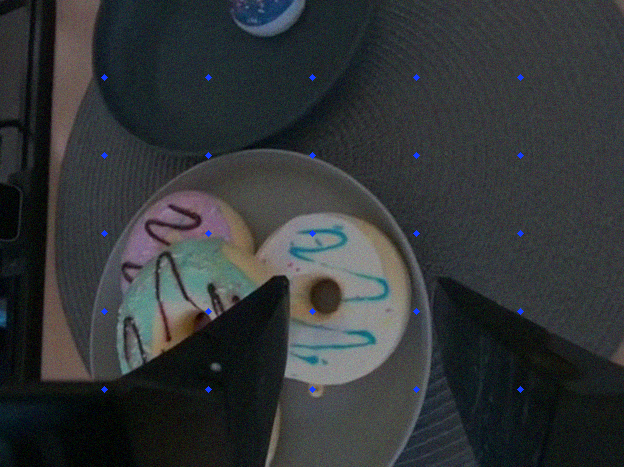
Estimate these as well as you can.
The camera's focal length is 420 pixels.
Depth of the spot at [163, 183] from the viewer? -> Depth: 28.7 cm.
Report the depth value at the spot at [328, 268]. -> That's 19.9 cm.
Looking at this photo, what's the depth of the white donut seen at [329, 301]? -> Close to 20.2 cm.
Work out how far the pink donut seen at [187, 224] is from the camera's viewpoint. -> Maybe 22.7 cm.
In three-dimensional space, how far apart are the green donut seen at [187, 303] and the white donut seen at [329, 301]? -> approx 6.5 cm
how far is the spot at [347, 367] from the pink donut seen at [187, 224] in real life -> About 11.2 cm.
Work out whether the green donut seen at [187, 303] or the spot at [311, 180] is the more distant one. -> The spot at [311, 180], it's more distant.
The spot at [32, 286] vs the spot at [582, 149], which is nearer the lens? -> The spot at [582, 149] is in front.
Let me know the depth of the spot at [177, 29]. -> 30.0 cm, roughly.
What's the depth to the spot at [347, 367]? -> Roughly 18.7 cm from the viewpoint.
